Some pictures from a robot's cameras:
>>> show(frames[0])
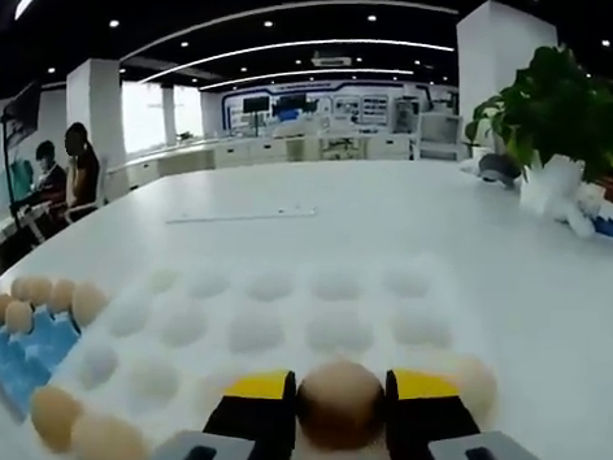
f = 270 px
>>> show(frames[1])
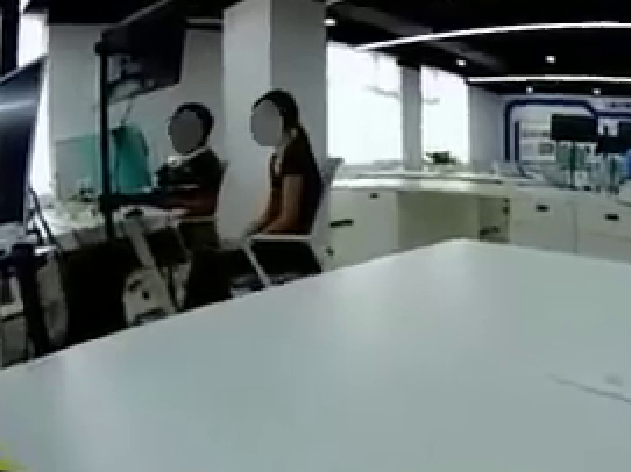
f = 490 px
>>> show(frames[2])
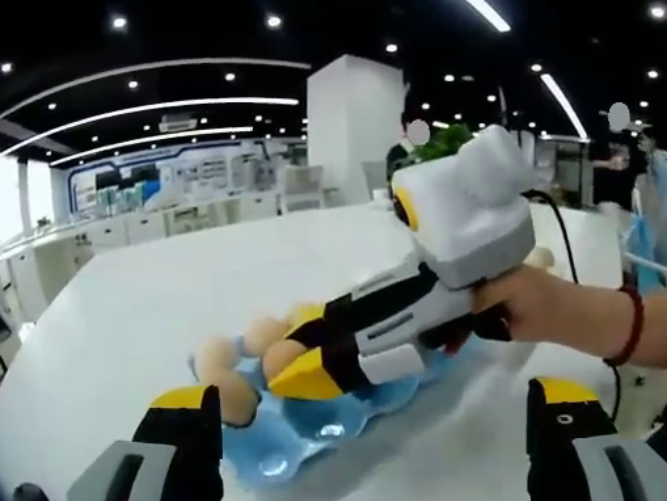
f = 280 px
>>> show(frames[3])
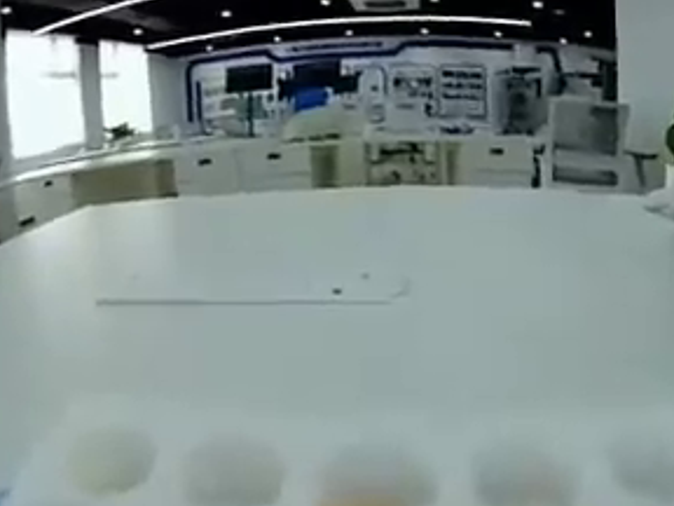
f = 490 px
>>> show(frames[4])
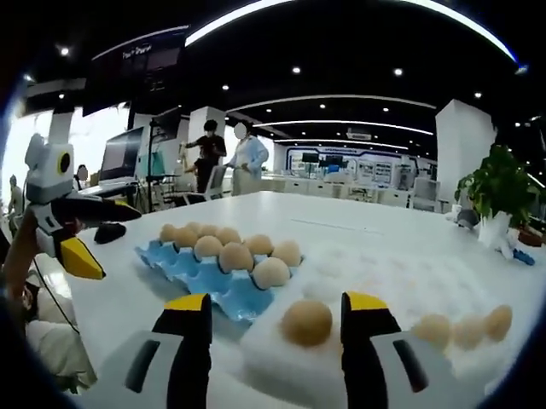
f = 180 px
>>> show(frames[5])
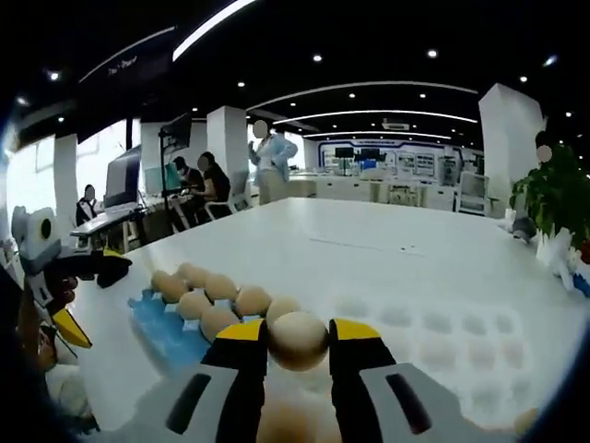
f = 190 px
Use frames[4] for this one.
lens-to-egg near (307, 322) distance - 11.1 centimetres
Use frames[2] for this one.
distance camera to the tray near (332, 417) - 16.2 centimetres
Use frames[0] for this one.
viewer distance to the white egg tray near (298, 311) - 18.4 centimetres
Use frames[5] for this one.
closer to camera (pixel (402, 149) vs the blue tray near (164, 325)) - the blue tray near (164, 325)
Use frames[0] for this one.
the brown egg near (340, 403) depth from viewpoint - 8.9 centimetres
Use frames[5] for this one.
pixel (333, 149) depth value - 581.9 centimetres
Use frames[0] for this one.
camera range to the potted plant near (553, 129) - 29.6 centimetres
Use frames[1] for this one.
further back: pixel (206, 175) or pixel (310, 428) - pixel (206, 175)
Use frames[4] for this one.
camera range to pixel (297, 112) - 486.3 centimetres
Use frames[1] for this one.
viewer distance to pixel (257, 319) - 59.1 centimetres
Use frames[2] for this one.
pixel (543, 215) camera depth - 106.6 centimetres
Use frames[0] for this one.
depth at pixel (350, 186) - 64.0 centimetres
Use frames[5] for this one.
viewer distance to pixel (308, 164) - 610.4 centimetres
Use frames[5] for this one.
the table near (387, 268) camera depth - 35.0 centimetres
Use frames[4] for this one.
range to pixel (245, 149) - 226.3 centimetres
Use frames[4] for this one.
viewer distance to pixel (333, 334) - 11.0 centimetres
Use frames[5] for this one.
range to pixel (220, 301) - 21.4 centimetres
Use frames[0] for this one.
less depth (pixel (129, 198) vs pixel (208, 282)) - pixel (208, 282)
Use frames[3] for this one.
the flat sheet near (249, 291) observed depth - 45.7 centimetres
